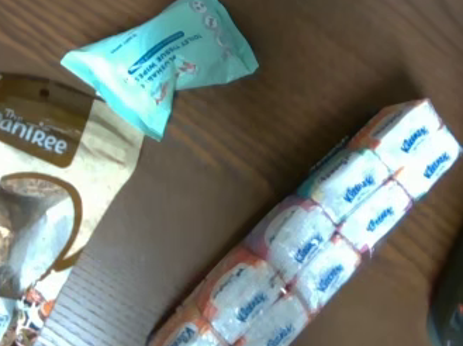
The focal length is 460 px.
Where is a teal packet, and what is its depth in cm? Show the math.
Pixel: (186, 52)
Edges: (106, 101), (231, 19)
Span in pixels = √((231 - 106)² + (101 - 19)²) = 149 px
True span ≈ 11.5 cm
Distance = focal length × true span / span in pixels = 460 × 11.5 / 149 = 35.5 cm
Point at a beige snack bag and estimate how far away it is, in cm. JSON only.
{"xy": [40, 146], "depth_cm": 31.0}
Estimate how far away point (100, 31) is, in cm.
36.1
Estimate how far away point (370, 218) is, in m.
0.32
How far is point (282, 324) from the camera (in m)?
0.30
